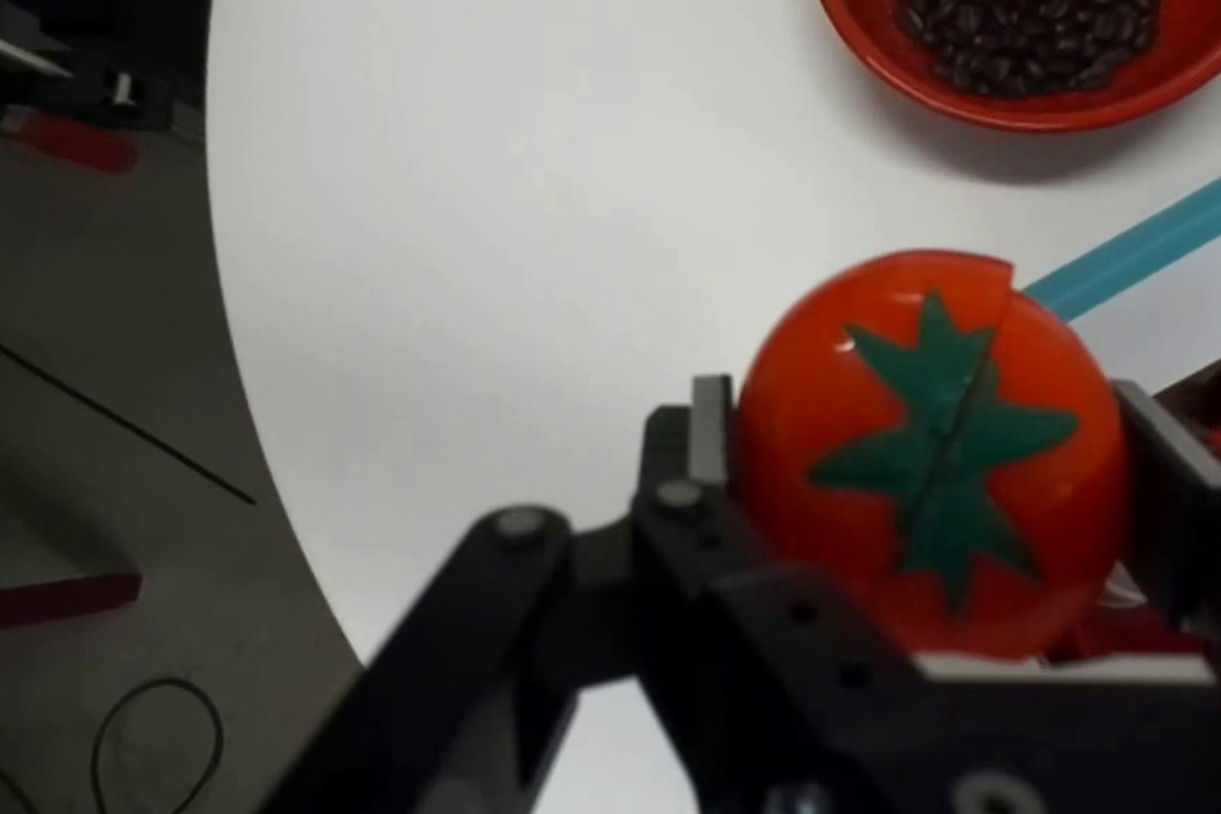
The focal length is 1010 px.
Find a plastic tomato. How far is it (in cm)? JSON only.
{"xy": [930, 426], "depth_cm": 14.2}
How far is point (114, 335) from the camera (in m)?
1.212
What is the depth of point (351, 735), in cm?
8.6
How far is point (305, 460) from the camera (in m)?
0.412
